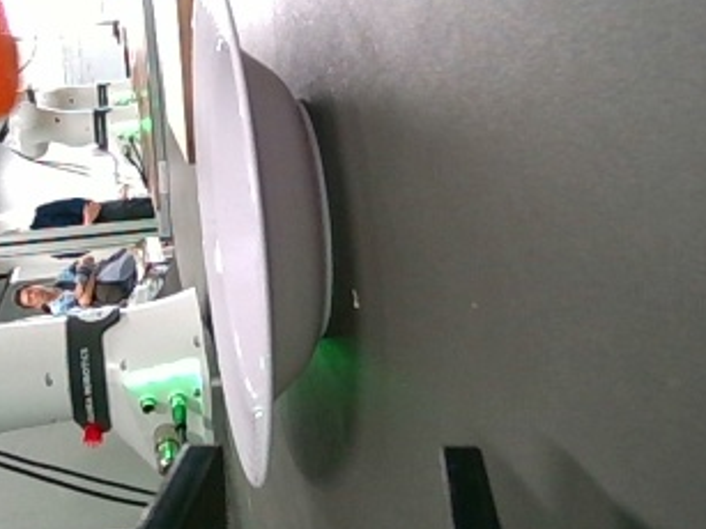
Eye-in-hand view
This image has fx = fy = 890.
Q: Tell which is farther away: pixel x=141, y=435 or pixel x=371, y=83.
1: pixel x=371, y=83
2: pixel x=141, y=435
A: 2
Q: Guess how far pixel x=686, y=311 is from the lens.
1: 13 centimetres
2: 24 centimetres
A: 1
Q: From the camera, how far is pixel x=605, y=150?
1: 14 centimetres
2: 21 centimetres
3: 10 centimetres
A: 1
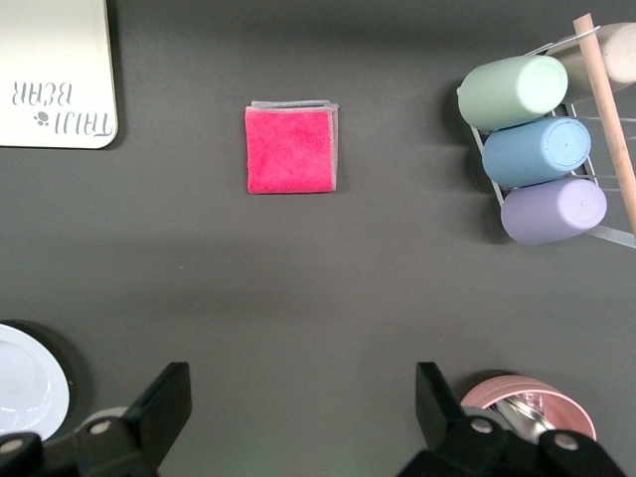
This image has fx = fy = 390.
Q: Tell which is farther away: pixel x=458, y=380 or pixel x=465, y=143.
1: pixel x=465, y=143
2: pixel x=458, y=380
A: 2
Q: Guess how far pixel x=536, y=330 is from the lens.
1: 91 centimetres
2: 141 centimetres
3: 38 centimetres
4: 59 centimetres
A: 4
Q: From the camera, how far is the white plate at x=29, y=384?
1: 61 centimetres
2: 22 centimetres
3: 37 centimetres
A: 1
